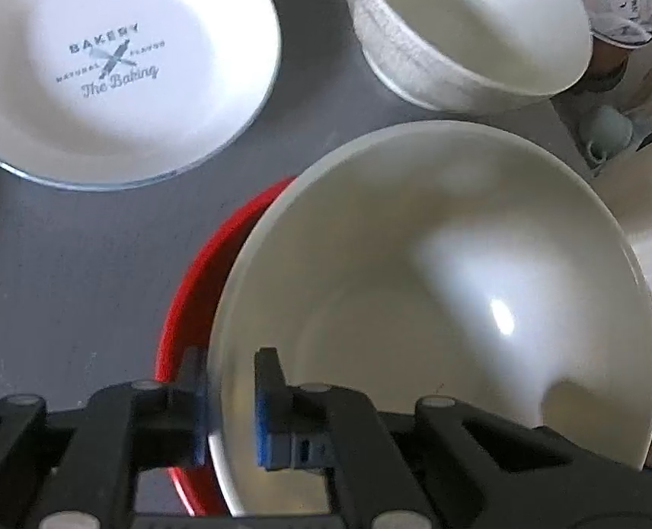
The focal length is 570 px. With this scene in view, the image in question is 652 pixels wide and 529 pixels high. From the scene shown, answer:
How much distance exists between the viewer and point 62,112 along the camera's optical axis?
257 mm

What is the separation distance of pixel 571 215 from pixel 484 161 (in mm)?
39

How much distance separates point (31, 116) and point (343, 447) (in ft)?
0.796

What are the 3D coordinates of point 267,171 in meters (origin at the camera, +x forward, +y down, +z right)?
(0.289, -0.048, -0.030)

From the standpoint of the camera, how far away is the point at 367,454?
82 millimetres

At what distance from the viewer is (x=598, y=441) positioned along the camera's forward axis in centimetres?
18.5

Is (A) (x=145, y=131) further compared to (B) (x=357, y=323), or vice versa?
(A) (x=145, y=131)

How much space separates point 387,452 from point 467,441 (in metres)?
0.014

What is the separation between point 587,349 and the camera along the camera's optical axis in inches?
7.72

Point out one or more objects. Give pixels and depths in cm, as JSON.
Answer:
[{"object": "red dish", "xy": [198, 267], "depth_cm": 18.6}, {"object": "smaller white bowl", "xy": [465, 1], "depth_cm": 34.3}, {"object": "large white bowl", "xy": [434, 297], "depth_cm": 21.8}]

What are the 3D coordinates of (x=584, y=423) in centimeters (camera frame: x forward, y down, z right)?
(19.2, 6.0, 9.8)

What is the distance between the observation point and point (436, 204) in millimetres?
195

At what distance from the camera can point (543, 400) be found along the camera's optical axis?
20.6cm

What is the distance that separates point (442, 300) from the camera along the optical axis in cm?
21.9

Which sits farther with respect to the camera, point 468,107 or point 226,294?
point 468,107

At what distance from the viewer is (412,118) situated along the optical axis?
1.073 ft

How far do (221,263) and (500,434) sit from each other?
123 millimetres
